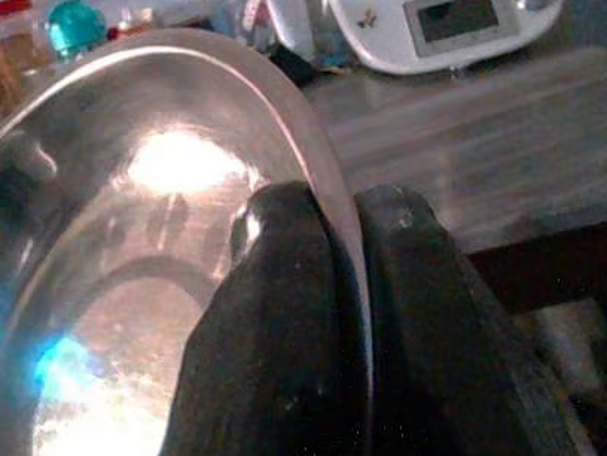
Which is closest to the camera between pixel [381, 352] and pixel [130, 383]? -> pixel [381, 352]
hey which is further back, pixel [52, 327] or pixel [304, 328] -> pixel [52, 327]
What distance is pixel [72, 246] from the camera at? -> 186 millimeters
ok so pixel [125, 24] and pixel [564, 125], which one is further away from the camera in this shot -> pixel [125, 24]
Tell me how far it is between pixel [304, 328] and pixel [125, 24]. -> 961 millimeters
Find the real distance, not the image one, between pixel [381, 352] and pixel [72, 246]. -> 141 millimeters
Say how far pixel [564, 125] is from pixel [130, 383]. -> 449 millimeters
